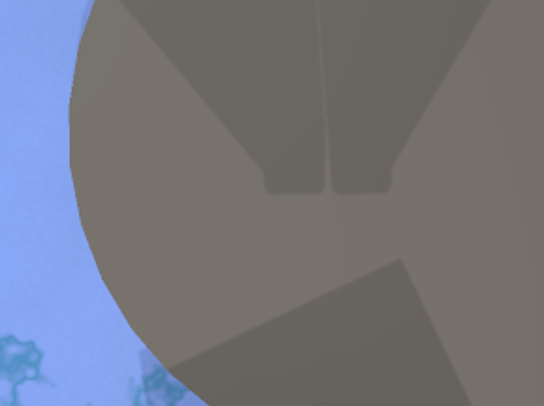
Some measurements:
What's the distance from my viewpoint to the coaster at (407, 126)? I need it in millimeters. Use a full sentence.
The coaster at (407, 126) is at a depth of 127 millimeters.
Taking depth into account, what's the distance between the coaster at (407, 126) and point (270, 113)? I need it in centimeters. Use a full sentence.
The 3D distance between the coaster at (407, 126) and point (270, 113) comes to 2.0 centimeters.
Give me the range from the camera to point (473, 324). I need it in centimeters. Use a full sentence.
The z-distance from the camera to point (473, 324) is 13.1 centimeters.
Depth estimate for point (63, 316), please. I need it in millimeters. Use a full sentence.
The camera sees point (63, 316) at a depth of 139 millimeters.
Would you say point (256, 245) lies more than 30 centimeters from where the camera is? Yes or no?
no
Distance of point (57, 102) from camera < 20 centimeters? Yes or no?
yes
